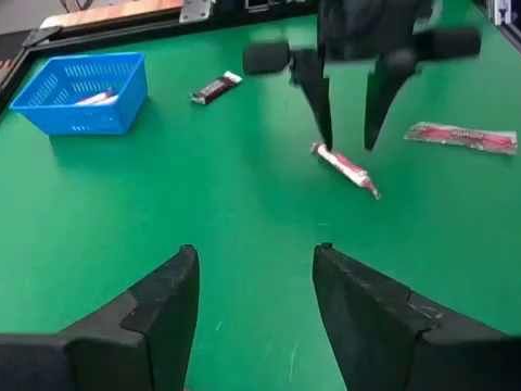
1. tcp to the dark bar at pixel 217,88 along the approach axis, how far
38 centimeters
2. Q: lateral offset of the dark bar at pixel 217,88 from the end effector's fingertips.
2 centimeters left
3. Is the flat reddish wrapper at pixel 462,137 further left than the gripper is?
No
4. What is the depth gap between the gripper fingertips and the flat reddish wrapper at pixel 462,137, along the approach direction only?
25 centimeters
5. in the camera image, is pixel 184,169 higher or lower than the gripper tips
Higher
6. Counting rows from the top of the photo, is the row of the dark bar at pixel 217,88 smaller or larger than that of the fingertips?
Smaller
